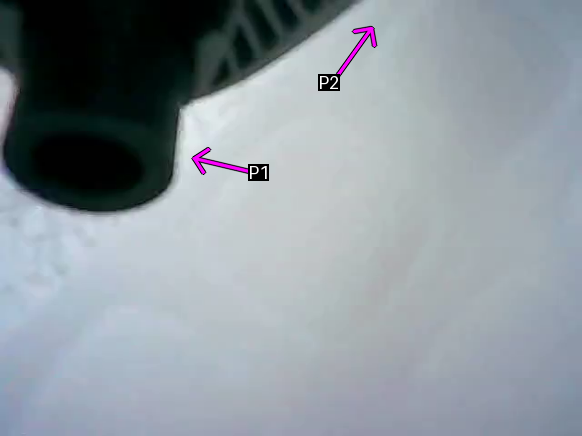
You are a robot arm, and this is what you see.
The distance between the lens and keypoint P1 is nine inches.
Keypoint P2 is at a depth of nine inches.
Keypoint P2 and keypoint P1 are five inches apart.
